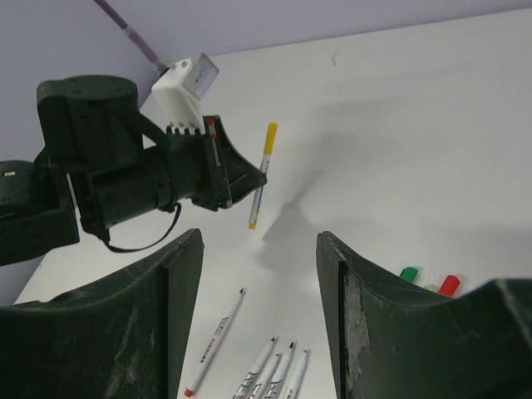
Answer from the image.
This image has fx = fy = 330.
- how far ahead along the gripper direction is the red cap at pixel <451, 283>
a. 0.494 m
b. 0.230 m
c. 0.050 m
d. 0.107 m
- c
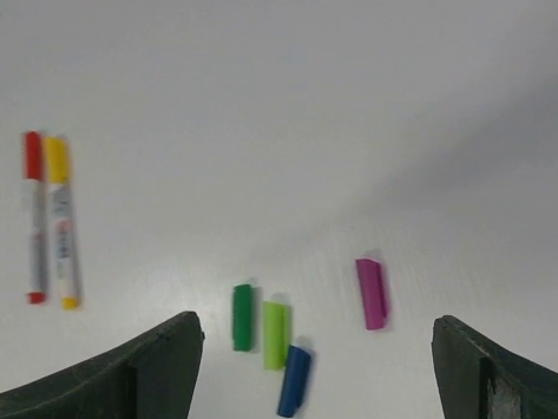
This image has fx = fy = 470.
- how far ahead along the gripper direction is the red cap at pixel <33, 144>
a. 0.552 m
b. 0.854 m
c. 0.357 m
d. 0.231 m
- d
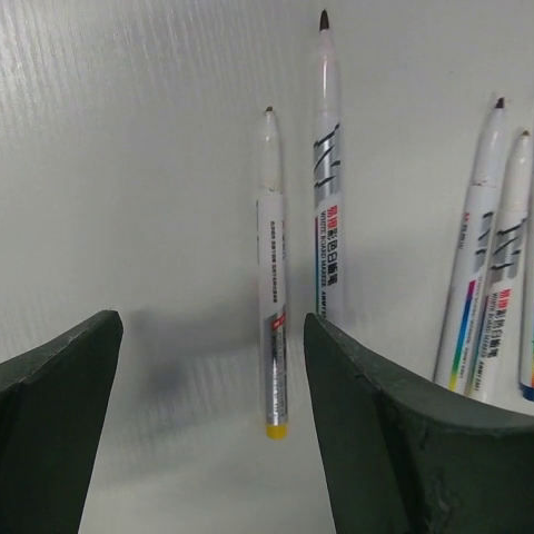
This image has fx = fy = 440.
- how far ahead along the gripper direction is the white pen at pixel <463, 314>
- 0.020 m
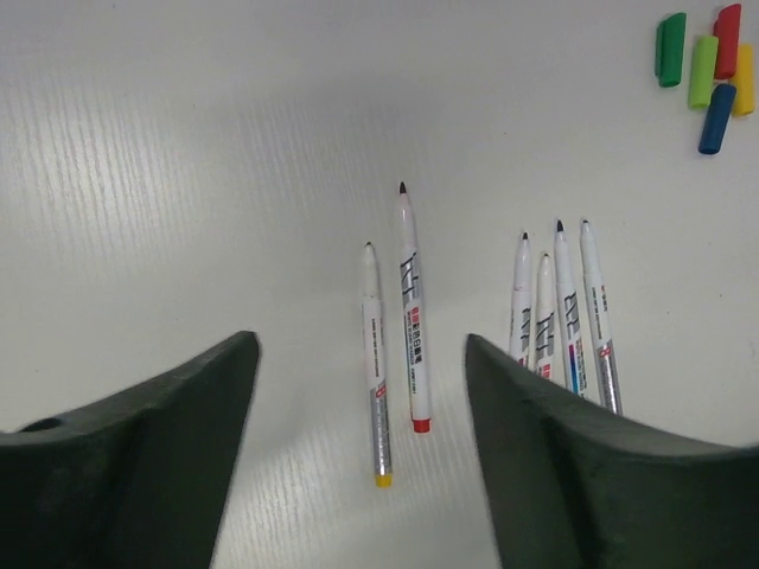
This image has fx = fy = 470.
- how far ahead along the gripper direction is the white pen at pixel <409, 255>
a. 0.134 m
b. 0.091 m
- b
